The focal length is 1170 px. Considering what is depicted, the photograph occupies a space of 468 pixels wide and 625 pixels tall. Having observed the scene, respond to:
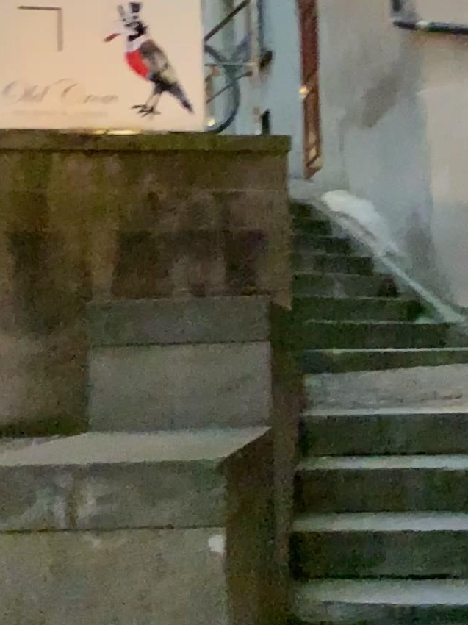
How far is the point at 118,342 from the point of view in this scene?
10.5 feet

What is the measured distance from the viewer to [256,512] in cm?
276

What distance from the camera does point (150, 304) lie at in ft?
10.6

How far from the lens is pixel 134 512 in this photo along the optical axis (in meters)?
2.12

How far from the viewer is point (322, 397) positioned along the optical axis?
4.61m

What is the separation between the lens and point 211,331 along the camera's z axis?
313 cm

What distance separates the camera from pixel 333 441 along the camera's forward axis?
14.0 feet
